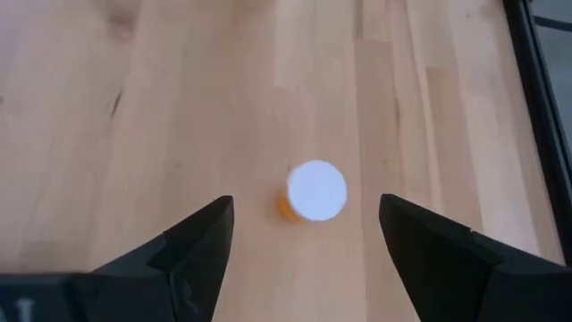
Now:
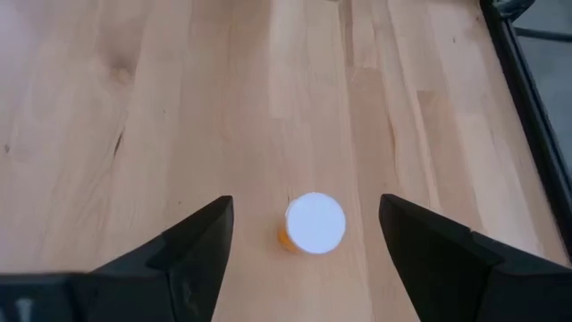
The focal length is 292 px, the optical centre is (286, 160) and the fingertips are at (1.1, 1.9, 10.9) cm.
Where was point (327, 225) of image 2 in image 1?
[330, 193]
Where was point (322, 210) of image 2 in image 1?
[324, 178]
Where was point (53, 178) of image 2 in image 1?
[49, 134]
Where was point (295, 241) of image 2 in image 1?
[296, 210]
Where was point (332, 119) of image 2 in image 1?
[338, 91]
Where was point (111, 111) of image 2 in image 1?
[109, 68]
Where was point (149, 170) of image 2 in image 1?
[148, 132]
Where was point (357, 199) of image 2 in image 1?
[358, 171]
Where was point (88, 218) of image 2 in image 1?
[86, 177]
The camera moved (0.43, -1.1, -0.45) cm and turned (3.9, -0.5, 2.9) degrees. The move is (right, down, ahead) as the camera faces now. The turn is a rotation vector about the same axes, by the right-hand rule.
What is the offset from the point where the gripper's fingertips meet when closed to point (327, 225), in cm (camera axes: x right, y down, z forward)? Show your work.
Match in image 1: (330, 193)
Lens distortion: small
Without the rotation = (330, 193) rotated by (-3.9, 0.5, -2.9) degrees = (335, 211)
Parallax in y = 211 − 225 = -14 px
Pixels from centre = 211 − 160 = 51 px
Depth = (focal length × move down − pixels from centre × move ahead) / parallax = (292 × (-1.1) − 51 × (-0.45)) / (-14) = (-321.2 − (-22.95)) / (-14) = -298.25 / (-14) = 21.3 cm
Right of the camera = (x − centre x) × depth / focal length = (327 − 286) × 21.3 / 292 = 3.0 cm
Down from the camera = (y − centre y) × depth / focal length = (225 − 160) × 21.3 / 292 = 4.7 cm
From the fingertips = (right, down, depth) − fingertips = (3.0, 4.7, 21.3) − (1.1, 1.9, 10.9) = (1.9, 2.8, 10.4) cm
Is that point where the fingertips would close? no
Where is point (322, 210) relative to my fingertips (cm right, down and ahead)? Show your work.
Match in image 1: (324, 178)
Lens distortion: small
Without the rotation = (324, 178) rotated by (-3.9, 0.5, -2.9) degrees = (328, 196)
Parallax in y = 196 − 210 = -14 px
Pixels from centre = 196 − 160 = 36 px
Depth = (focal length × move down − pixels from centre × move ahead) / parallax = (292 × (-1.1) − 36 × (-0.45)) / (-14) = (-321.2 − (-16.2)) / (-14) = -305 / (-14) = 21.8 cm
Right of the camera = (x − centre x) × depth / focal length = (322 − 286) × 21.8 / 292 = 2.7 cm
Down from the camera = (y − centre y) × depth / focal length = (210 − 160) × 21.8 / 292 = 3.7 cm
From the fingertips = (right, down, depth) − fingertips = (2.7, 3.7, 21.8) − (1.1, 1.9, 10.9) = (1.6, 1.8, 10.9) cm
Is that point where the fingertips would close? no
